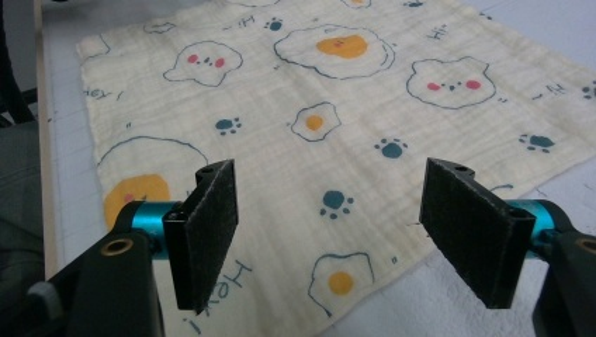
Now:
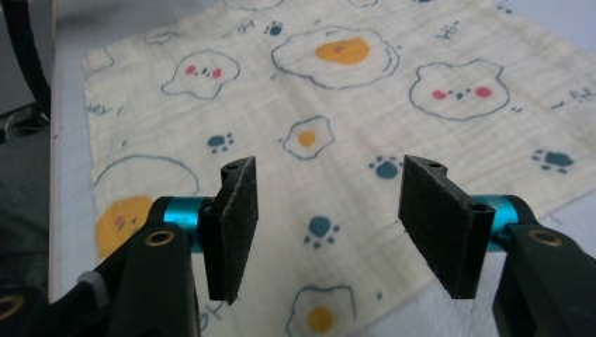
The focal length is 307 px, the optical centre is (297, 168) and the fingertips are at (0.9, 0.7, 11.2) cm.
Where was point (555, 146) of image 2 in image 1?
[537, 131]
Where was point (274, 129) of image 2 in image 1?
[281, 114]
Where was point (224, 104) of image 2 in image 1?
[229, 91]
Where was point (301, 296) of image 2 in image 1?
[320, 264]
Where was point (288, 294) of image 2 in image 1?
[308, 261]
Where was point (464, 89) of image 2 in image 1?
[455, 82]
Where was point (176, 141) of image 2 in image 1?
[183, 124]
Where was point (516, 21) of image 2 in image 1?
[496, 26]
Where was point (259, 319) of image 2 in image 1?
[281, 285]
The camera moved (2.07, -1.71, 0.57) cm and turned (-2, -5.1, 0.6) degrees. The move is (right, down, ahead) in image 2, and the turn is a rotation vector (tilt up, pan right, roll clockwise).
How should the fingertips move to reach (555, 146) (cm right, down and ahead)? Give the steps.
In image 1: (537, 131)
Lens distortion: small
Corrected for the turn = (537, 131) rotated by (2, 5.1, -0.6) degrees = (585, 114)
Shift in y = 114 - 146 = -32 px
Pixels from centre = 114 - 168 = -54 px
Depth = (focal length · move down - pixels from centre · move ahead) / shift = (307 · (-1.71) - (-54) · 0.57) / (-32) = (-524.97 - (-30.78)) / (-32) = -494.19 / (-32) = 15.4 cm
Right of the camera ≈ 13.1 cm
Down from the camera ≈ -1.1 cm
Offset = (right, down, depth) - fingertips = (13.1, -1.1, 15.4) - (0.9, 0.7, 11.2) = (12.2, -1.8, 4.2) cm
Between the fingers? no
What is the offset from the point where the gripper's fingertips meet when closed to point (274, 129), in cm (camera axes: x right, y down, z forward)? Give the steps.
In image 1: (281, 114)
Lens distortion: small
Corrected for the turn = (281, 114) rotated by (2, 5.1, -0.6) degrees = (308, 103)
Shift in x = 308 - 274 = 34 px
Pixels from centre = 308 - 297 = 11 px
Depth = (focal length · move right - pixels from centre · move ahead) / shift = (307 · 2.07 - 11 · 0.57) / 34 = (635.49 - 6.27) / 34 = 629.22 / 34 = 18.5 cm
Right of the camera = (x - centre x) · depth / focal length = (274 - 297) · 18.5 / 307 = -1.4 cm
Down from the camera = (y - centre y) · depth / focal length = (129 - 168) · 18.5 / 307 = -2.4 cm
Offset = (right, down, depth) - fingertips = (-1.4, -2.4, 18.5) - (0.9, 0.7, 11.2) = (-2.3, -3.1, 7.3) cm
Between the fingers? no
